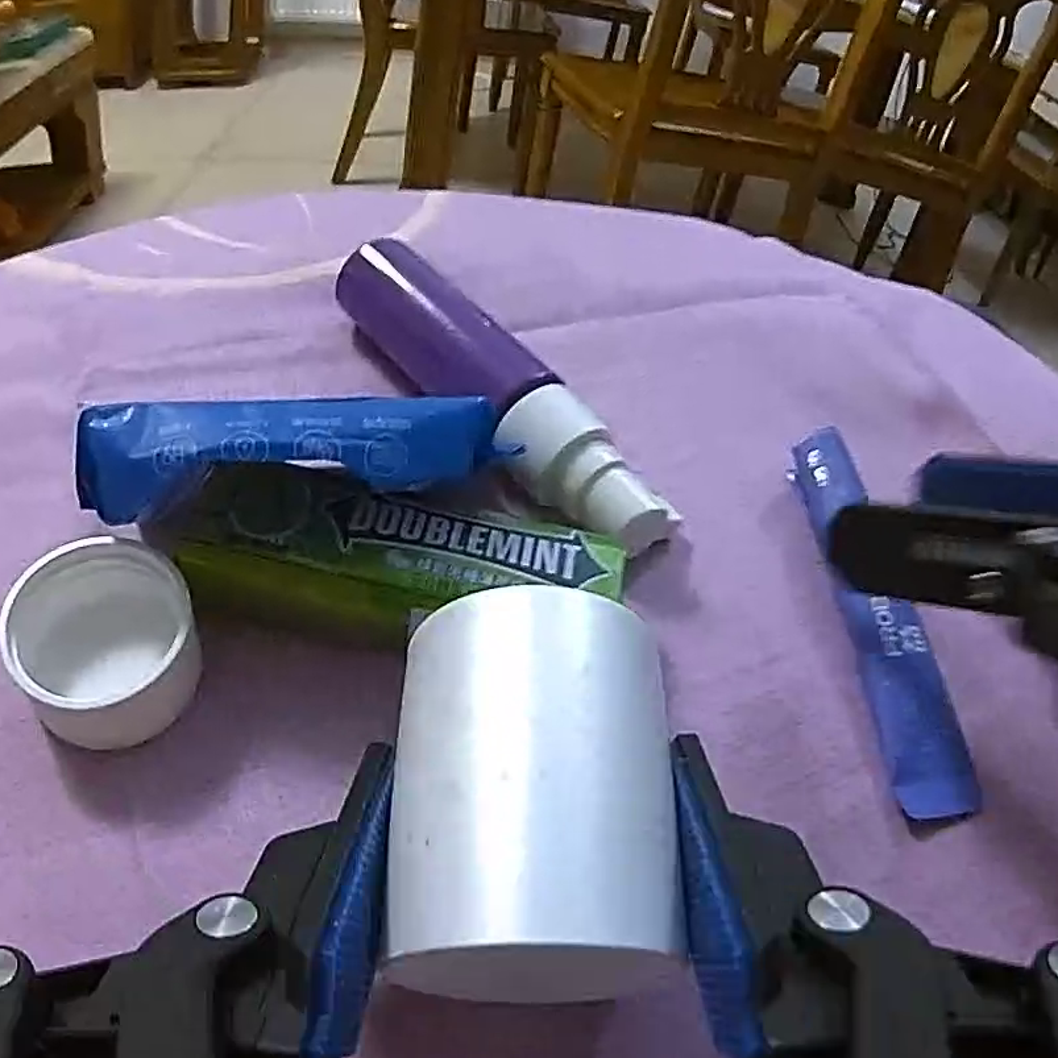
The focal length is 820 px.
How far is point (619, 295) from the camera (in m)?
0.23
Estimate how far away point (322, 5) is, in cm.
260.6
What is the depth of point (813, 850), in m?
0.13
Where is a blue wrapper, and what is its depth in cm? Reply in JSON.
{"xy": [139, 453], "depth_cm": 12.1}
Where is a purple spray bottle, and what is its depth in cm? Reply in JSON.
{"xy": [409, 311], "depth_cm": 18.5}
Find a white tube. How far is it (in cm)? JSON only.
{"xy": [534, 799], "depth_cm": 9.3}
